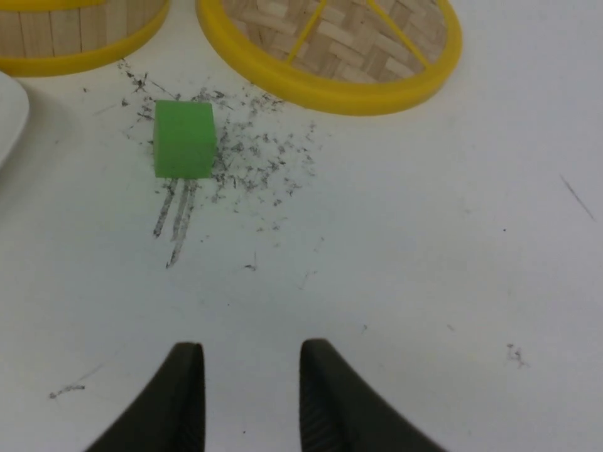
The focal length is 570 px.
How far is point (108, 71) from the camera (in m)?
0.401
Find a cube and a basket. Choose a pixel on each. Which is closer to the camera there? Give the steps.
Cube: at (183, 118), depth ≈ 34.2 cm
Basket: at (353, 57), depth ≈ 41.8 cm
Depths: 34.2 < 41.8
Answer: cube
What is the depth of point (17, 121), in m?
0.331
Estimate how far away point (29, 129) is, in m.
0.361
